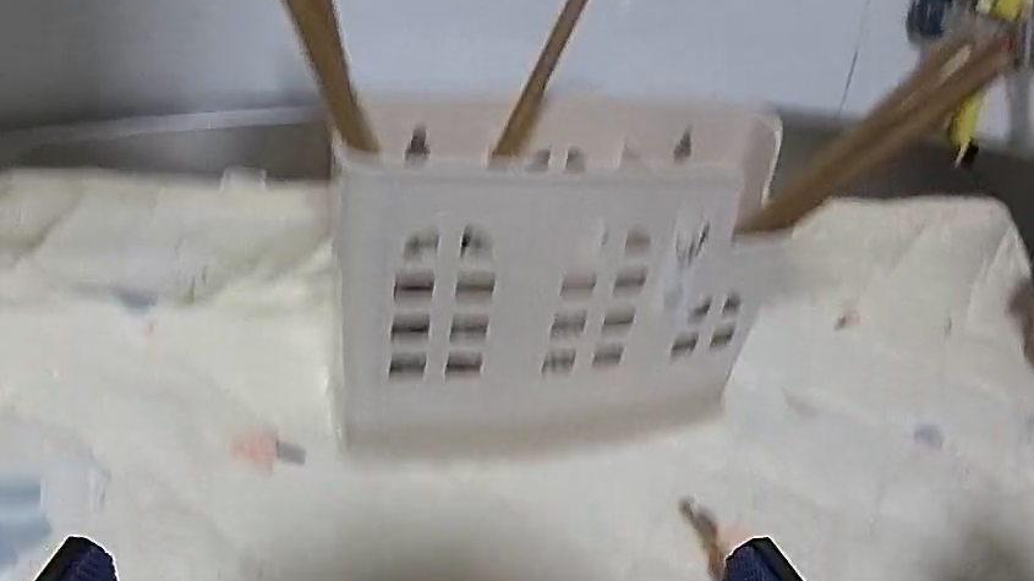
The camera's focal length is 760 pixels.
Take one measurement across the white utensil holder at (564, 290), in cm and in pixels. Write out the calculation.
True size ~ 14.7 cm
Edges: (555, 97), (562, 439)
Apparent size = sqrt((562 - 555)**2 + (439 - 97)**2) = 342 px
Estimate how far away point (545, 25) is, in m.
0.36
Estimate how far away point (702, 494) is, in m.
0.32
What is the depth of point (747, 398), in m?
0.37
